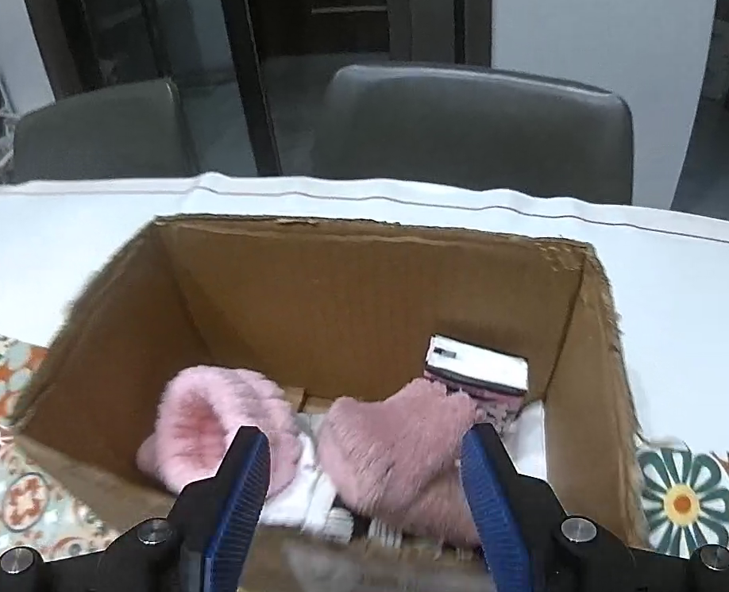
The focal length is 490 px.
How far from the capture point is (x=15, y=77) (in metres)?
1.442

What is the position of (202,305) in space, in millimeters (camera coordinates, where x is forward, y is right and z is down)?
(286, -98, 6)

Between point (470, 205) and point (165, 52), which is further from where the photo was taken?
point (165, 52)

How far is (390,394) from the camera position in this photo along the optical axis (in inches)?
12.00

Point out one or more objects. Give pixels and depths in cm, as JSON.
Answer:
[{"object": "carton", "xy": [476, 377], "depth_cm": 22.9}]

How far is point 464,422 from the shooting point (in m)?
0.203

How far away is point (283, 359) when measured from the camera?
303 millimetres

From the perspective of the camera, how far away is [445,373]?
233mm

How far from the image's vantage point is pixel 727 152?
6.594ft

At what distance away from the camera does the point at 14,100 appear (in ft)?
4.995

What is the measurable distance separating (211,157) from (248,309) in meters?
1.625

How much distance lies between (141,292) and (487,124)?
1.346 ft

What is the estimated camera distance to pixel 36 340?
1.323 feet

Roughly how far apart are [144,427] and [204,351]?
7.5 cm

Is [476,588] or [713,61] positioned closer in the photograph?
[476,588]

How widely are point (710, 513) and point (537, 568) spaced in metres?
0.274

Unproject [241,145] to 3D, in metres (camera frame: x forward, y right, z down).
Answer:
(1.674, -0.441, -0.544)

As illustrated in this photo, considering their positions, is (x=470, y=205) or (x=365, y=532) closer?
(x=365, y=532)
